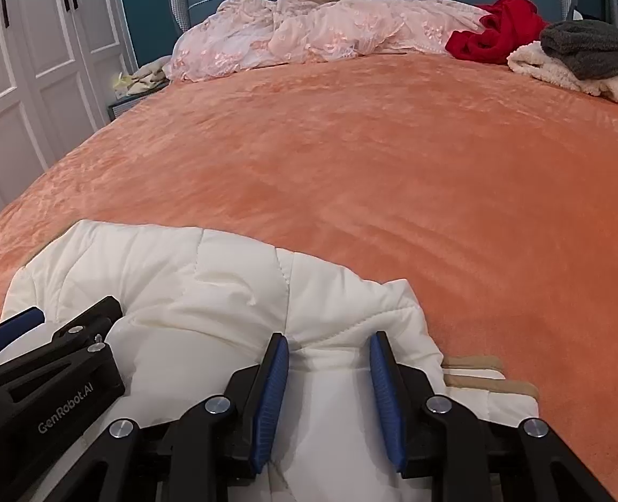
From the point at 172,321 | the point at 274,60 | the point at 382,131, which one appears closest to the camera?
the point at 172,321

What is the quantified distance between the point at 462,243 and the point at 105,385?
195 millimetres

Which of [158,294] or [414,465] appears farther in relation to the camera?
[158,294]

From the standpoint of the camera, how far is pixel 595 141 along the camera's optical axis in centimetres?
28.9

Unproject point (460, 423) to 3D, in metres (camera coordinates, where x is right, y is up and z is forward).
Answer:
(0.035, -0.040, 0.063)

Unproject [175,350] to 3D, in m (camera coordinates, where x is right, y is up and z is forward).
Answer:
(-0.047, -0.034, 0.106)

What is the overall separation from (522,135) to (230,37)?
1.003m

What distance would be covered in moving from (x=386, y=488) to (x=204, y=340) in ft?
0.259

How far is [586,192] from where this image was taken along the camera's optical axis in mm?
207

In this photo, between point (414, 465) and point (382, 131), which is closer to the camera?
point (414, 465)

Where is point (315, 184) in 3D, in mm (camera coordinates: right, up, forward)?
(5, 55, 267)

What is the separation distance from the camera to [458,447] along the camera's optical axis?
0.055 metres

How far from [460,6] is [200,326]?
1256 mm

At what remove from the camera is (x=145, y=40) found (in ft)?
4.583

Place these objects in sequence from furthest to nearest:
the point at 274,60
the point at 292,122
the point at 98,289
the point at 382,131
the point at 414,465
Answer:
1. the point at 274,60
2. the point at 292,122
3. the point at 382,131
4. the point at 98,289
5. the point at 414,465

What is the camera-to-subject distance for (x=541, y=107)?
0.390 m

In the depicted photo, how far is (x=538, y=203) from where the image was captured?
0.204 meters

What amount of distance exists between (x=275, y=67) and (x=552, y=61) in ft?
2.518

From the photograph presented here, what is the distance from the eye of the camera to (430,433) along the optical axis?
2.56 inches

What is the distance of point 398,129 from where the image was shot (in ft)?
1.107

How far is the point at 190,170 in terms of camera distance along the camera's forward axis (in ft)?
1.109

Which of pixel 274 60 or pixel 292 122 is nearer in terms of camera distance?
pixel 292 122

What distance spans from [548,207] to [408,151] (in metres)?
0.141
